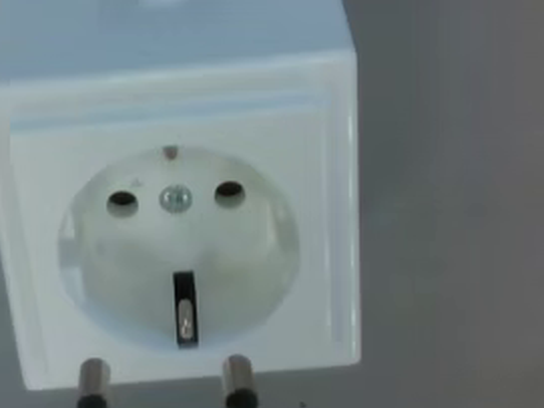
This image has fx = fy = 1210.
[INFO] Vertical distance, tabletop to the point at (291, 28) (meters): 0.035
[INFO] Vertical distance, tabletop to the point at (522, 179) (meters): 0.000
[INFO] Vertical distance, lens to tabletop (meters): 0.220
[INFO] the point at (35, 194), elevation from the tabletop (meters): 0.050
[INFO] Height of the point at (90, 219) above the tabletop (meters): 0.039
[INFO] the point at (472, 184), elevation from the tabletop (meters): 0.000
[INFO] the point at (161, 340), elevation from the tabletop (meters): 0.048
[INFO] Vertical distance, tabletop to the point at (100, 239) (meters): 0.038
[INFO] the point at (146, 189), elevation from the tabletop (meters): 0.034
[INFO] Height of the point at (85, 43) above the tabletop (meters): 0.034
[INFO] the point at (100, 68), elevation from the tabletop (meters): 0.044
